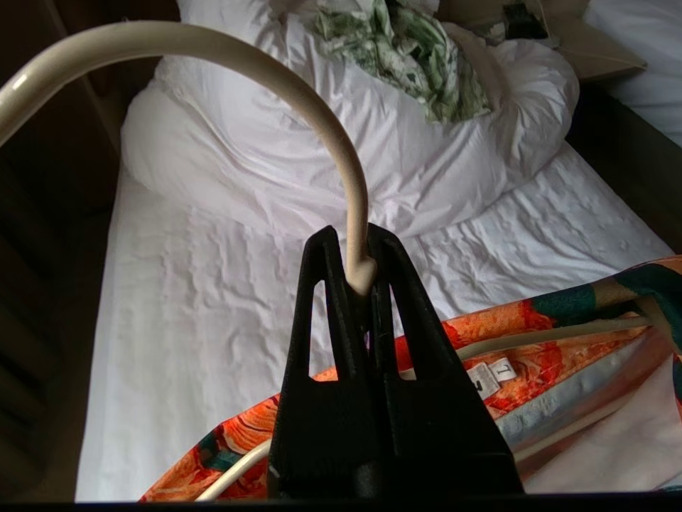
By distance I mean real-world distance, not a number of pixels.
Q: How distant is pixel (464, 299) from pixel (636, 121)? No need to be exact.
A: 53in.
Q: From the camera's viewpoint, is pixel (455, 272) closer in than pixel (159, 201)?
A: Yes.
Q: Estimate the distance from the camera to pixel (636, 121). No need to be exact.
A: 70in.
Q: Give the 3D distance separating pixel (159, 201) and pixel (510, 229). No need to be exact.
A: 34in.
